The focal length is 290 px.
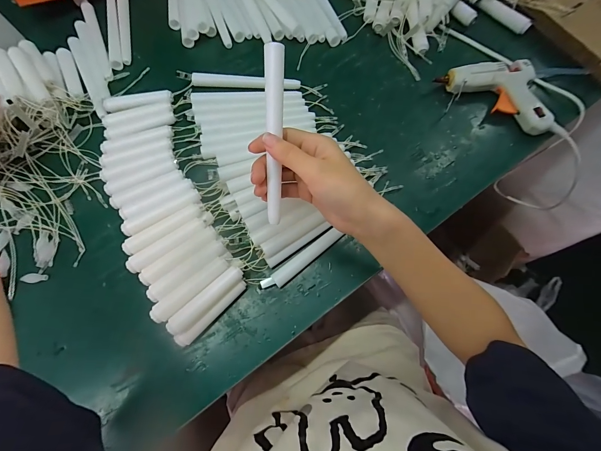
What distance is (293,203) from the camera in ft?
1.060

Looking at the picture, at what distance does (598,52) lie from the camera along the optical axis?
38.7 cm

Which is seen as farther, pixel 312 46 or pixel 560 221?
pixel 560 221

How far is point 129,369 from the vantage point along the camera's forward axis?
1.029 feet

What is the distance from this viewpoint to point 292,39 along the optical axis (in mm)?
429

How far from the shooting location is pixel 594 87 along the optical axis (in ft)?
1.295

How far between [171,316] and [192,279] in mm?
41

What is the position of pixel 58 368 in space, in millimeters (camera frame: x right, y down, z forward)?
(-261, 154, 310)

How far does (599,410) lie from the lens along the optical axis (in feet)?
1.730

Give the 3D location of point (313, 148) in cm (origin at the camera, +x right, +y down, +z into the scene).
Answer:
(1.2, -6.6, 24.8)

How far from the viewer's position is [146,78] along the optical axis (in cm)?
42.4

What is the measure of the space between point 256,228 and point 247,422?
0.232 meters

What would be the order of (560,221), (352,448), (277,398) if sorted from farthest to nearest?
(560,221)
(277,398)
(352,448)

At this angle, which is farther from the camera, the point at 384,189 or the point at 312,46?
the point at 312,46

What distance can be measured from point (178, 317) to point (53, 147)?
0.300 metres

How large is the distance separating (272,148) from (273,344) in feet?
0.674

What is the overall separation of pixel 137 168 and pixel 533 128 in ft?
1.648

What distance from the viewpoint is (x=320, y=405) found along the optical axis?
314 millimetres

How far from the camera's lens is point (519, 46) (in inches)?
16.88

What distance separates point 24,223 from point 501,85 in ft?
2.071

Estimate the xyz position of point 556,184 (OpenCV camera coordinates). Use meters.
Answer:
(0.572, -0.092, 0.643)

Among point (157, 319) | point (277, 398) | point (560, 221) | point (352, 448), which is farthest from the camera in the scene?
point (560, 221)

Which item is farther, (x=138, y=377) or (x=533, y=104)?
(x=533, y=104)
